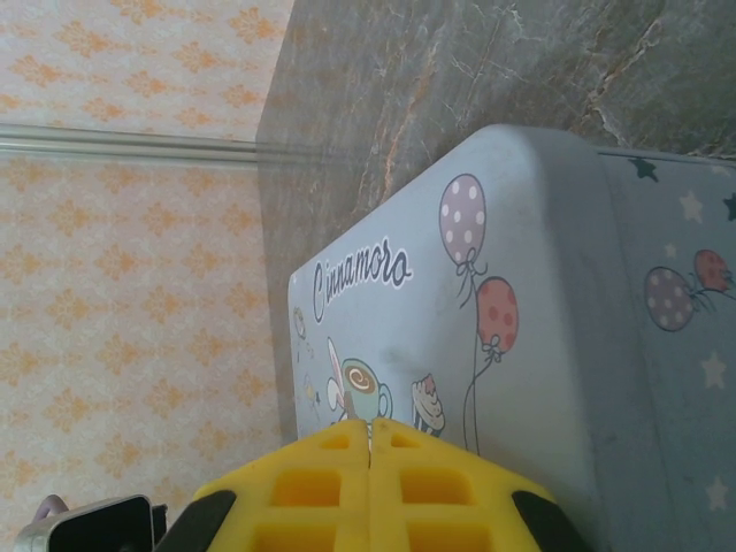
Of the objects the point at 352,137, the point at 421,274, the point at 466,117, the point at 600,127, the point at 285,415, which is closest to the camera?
the point at 421,274

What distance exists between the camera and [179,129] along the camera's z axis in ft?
2.38

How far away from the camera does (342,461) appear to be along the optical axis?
0.07 m

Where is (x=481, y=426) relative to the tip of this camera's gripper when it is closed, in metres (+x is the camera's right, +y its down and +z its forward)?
(0.020, -0.007, -0.011)

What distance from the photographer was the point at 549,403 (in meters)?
0.07

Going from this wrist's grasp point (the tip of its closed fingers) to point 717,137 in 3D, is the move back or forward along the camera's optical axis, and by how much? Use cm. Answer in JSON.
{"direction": "forward", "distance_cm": 1.9}

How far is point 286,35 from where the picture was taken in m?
0.52

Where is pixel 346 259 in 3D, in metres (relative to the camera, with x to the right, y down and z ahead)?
(-0.008, -0.004, 0.142)

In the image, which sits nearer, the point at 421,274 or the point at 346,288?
the point at 421,274

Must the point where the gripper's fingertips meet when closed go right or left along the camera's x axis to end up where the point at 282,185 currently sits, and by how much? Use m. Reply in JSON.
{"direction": "left", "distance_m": 0.115}

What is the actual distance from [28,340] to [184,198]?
306mm

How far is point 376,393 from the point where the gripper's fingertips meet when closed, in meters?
0.03

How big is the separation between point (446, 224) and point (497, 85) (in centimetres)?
12.4

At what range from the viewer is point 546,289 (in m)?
0.07

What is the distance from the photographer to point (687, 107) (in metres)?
0.12

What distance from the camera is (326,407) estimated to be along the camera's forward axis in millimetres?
169

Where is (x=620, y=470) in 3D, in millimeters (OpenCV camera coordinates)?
(34, 28, 62)

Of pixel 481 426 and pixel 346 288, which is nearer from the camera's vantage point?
pixel 481 426

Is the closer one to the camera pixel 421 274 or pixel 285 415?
pixel 421 274

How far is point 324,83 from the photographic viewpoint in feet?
1.30

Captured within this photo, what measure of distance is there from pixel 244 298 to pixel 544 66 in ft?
2.18

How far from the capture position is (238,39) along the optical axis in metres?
0.55

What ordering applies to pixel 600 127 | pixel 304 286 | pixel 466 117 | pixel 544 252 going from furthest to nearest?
pixel 466 117 → pixel 304 286 → pixel 600 127 → pixel 544 252

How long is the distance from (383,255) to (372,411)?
0.05 meters

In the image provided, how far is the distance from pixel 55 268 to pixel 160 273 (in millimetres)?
142

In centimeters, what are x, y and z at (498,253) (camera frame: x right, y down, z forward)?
(2.2, -0.3, 7.7)

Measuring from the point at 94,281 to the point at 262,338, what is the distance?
0.27 meters
